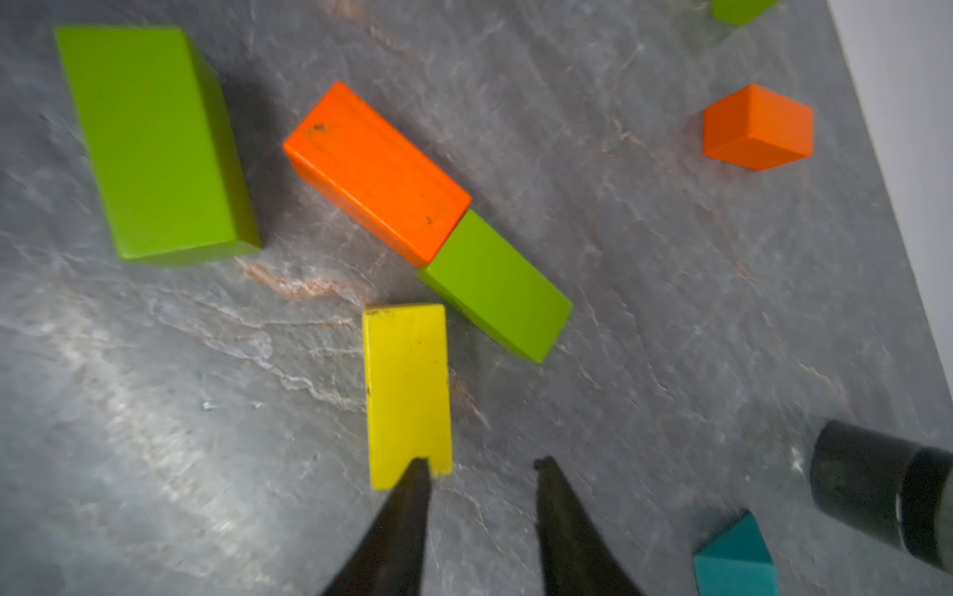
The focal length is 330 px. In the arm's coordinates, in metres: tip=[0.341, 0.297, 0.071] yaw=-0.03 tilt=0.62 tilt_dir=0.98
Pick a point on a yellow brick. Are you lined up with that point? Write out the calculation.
Yellow brick: pixel (407, 393)
Where the gripper would land if lowered straight down: (449, 440)
Offset right in the picture ~ -0.016 m
Offset up in the picture ~ 0.018 m
Picture right, in the arm's axes = (cos(yaw), sin(yaw)) = (cos(-0.03), sin(-0.03)) = (1.000, -0.030)
Picture up, in the arm's axes = (-sin(yaw), cos(yaw)) = (0.030, 1.000)
Move = offset right * picture right + offset up * picture up = -0.016 * (1.000, -0.030) + 0.018 * (0.030, 1.000) = (-0.015, 0.018) m
Goal = tip + move = (0.341, 0.297) + (-0.015, 0.018) = (0.326, 0.315) m
Length of the move = sqrt((-0.015)**2 + 0.018**2) = 0.023 m
Lined up (within 0.02 m)? 0.023 >= 0.02, so no
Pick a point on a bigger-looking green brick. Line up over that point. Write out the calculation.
Bigger-looking green brick: pixel (154, 139)
Where the gripper would land if lowered straight down: (449, 440)
Offset right in the picture ~ -0.090 m
Offset up in the picture ~ 0.090 m
Picture right, in the arm's axes = (cos(yaw), sin(yaw)) = (cos(-0.03), sin(-0.03)) = (1.000, -0.030)
Picture up, in the arm's axes = (-sin(yaw), cos(yaw)) = (0.030, 1.000)
Move = offset right * picture right + offset up * picture up = -0.090 * (1.000, -0.030) + 0.090 * (0.030, 1.000) = (-0.087, 0.093) m
Goal = tip + move = (0.341, 0.297) + (-0.087, 0.093) = (0.254, 0.390) m
Length of the move = sqrt((-0.087)**2 + 0.093**2) = 0.127 m
Lined up before the move (within 0.02 m)? 0.127 >= 0.02, so no
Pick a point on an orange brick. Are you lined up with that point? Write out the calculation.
Orange brick: pixel (376, 170)
Where the gripper would land if lowered straight down: (449, 440)
Offset right in the picture ~ -0.029 m
Offset up in the picture ~ 0.090 m
Picture right, in the arm's axes = (cos(yaw), sin(yaw)) = (cos(-0.03), sin(-0.03)) = (1.000, -0.030)
Picture up, in the arm's axes = (-sin(yaw), cos(yaw)) = (0.030, 1.000)
Move = offset right * picture right + offset up * picture up = -0.029 * (1.000, -0.030) + 0.090 * (0.030, 1.000) = (-0.026, 0.091) m
Goal = tip + move = (0.341, 0.297) + (-0.026, 0.091) = (0.315, 0.388) m
Length of the move = sqrt((-0.026)**2 + 0.091**2) = 0.095 m
Lined up (within 0.02 m)? 0.095 >= 0.02, so no
